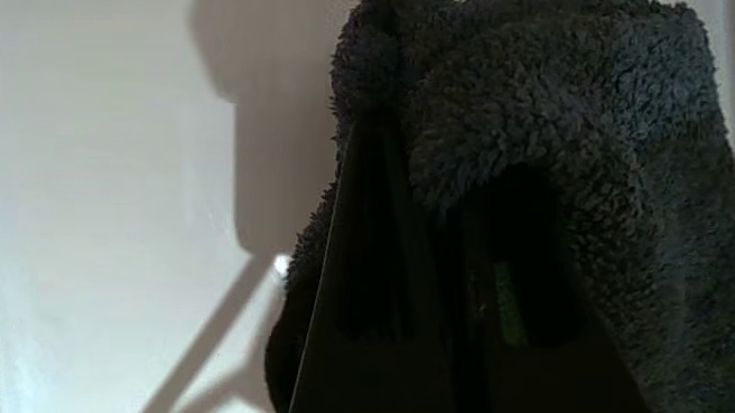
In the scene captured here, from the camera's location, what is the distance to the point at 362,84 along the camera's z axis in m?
0.120

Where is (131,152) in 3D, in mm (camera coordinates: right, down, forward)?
(-68, -16, 207)

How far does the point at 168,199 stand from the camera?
0.688ft

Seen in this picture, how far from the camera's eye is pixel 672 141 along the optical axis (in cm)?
12.3

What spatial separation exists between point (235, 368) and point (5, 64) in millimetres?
110

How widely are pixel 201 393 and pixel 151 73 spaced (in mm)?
95

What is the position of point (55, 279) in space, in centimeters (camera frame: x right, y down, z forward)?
(-9.1, 2.1, 21.1)

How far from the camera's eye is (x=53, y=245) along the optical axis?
0.210 meters

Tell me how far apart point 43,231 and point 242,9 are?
86 millimetres

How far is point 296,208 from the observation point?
0.680 feet

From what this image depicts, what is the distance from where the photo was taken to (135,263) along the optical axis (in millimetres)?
212

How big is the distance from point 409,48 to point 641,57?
0.122ft

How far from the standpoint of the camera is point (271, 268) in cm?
21.1

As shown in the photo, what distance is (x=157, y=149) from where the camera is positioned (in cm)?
20.7
